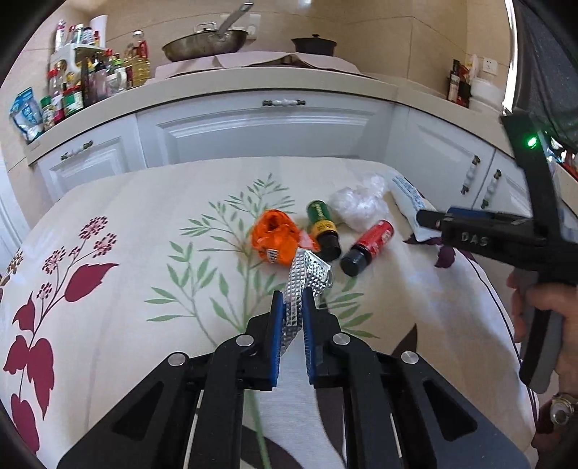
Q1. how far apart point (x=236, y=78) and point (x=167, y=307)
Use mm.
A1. 516 mm

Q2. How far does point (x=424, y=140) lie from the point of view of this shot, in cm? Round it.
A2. 56 cm

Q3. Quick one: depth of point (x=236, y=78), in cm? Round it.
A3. 41 cm

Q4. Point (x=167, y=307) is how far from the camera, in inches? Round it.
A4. 6 in

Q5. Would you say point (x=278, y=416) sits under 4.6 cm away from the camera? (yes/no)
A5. No

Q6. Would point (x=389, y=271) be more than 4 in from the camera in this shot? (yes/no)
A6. Yes

